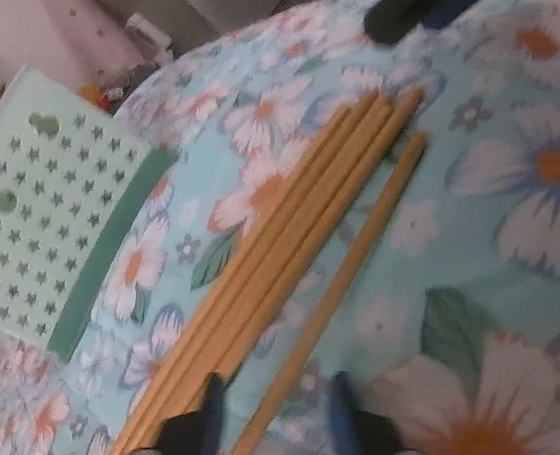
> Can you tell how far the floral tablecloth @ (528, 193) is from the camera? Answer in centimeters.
roughly 10.5 centimeters
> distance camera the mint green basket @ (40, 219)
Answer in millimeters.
roughly 240 millimeters
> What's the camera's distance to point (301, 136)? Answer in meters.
roughly 0.200 meters
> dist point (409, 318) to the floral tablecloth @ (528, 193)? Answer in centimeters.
roughly 5.5 centimeters
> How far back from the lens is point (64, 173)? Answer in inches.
roughly 9.7 inches
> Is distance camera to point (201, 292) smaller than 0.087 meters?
no
